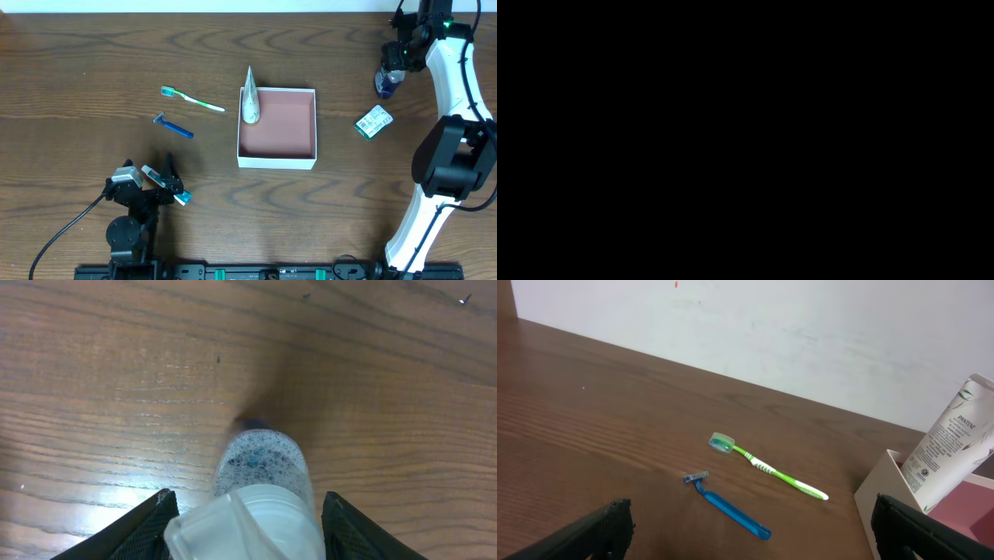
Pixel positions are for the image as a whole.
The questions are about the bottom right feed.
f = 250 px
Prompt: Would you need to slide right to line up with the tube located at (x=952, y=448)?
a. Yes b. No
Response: a

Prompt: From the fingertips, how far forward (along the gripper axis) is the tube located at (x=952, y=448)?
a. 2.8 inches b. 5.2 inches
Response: b

